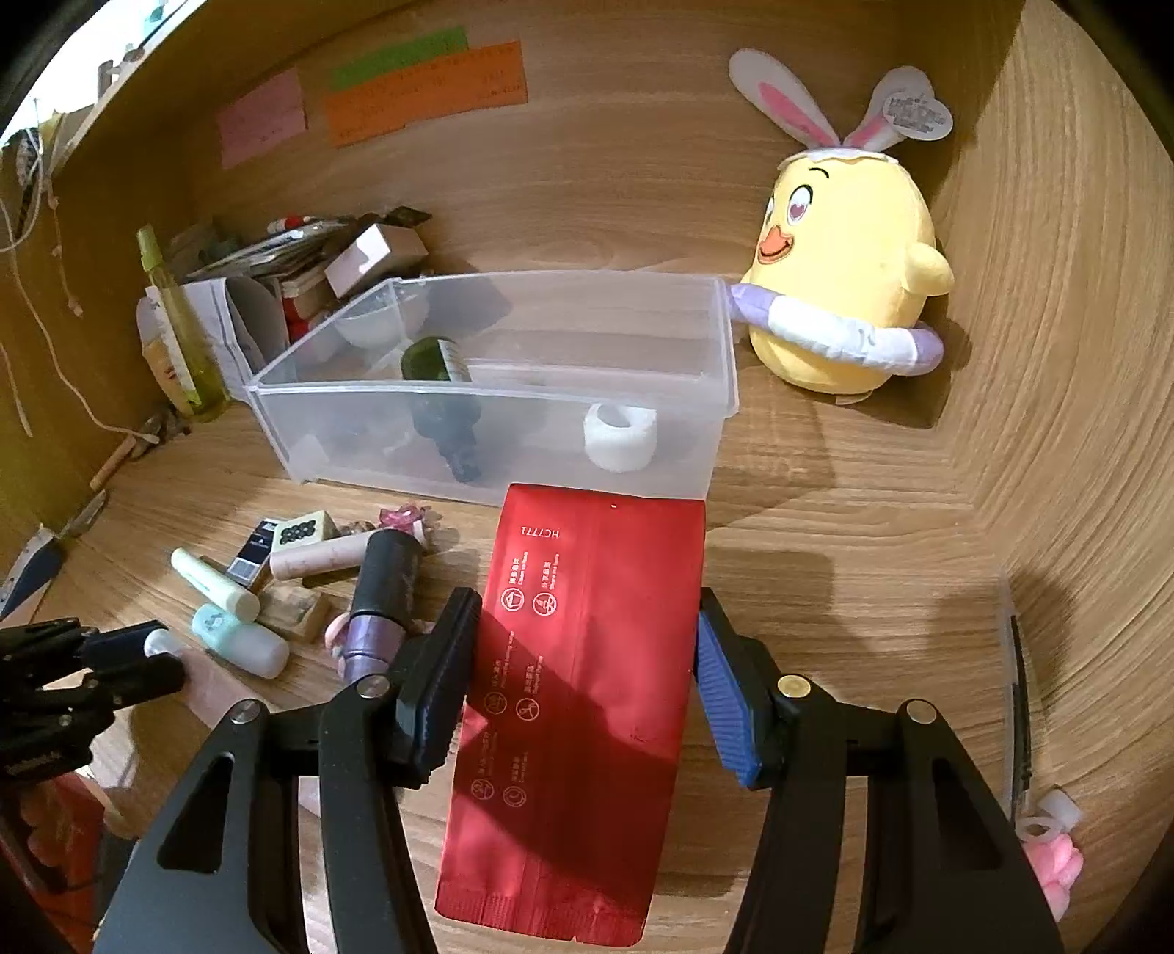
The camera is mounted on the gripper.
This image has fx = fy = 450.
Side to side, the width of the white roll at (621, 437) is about 3.0cm.
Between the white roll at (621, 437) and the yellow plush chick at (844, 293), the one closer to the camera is the white roll.
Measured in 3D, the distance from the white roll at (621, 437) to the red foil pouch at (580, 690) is 10.4cm.
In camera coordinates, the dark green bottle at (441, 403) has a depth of 18.6cm.
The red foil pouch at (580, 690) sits 10.0cm from the camera.
